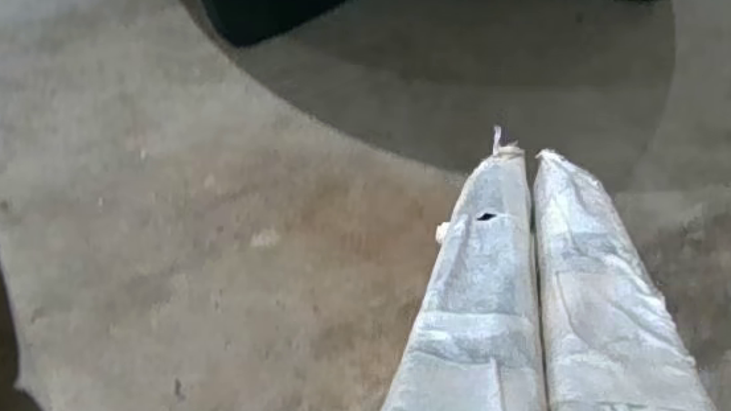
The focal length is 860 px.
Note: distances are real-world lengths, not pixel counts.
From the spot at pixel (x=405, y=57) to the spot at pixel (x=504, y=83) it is 12.3 cm.
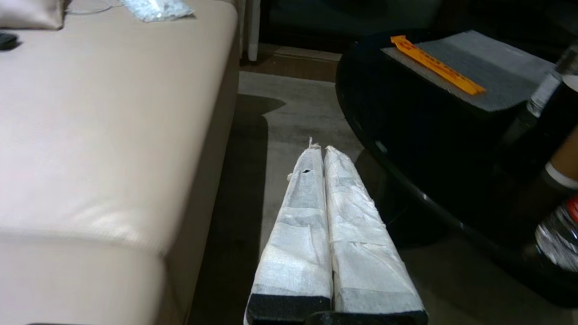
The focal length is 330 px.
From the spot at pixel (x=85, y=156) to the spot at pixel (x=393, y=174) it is 43.1 cm.
